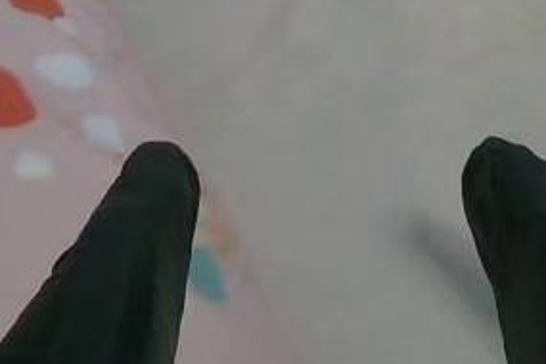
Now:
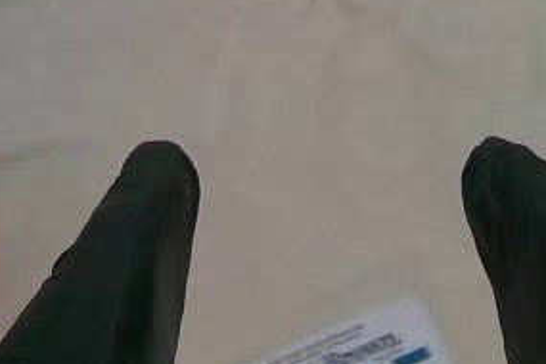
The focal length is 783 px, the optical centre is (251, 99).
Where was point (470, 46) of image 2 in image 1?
out of view
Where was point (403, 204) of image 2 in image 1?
out of view
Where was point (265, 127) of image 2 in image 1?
out of view
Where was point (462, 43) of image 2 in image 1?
out of view
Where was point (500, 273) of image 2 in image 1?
on the gripper
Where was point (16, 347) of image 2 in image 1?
on the gripper
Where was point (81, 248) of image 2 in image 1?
on the gripper
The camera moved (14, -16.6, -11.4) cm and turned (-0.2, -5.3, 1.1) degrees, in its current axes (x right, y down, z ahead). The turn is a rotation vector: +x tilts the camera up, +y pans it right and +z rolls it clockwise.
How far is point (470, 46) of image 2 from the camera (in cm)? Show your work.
Same point in image 1: out of view, so can't triangulate
Depth by eye: about 76.7 cm
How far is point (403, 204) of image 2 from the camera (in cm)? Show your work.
Same point in image 1: out of view, so can't triangulate
Depth by eye: about 61.9 cm
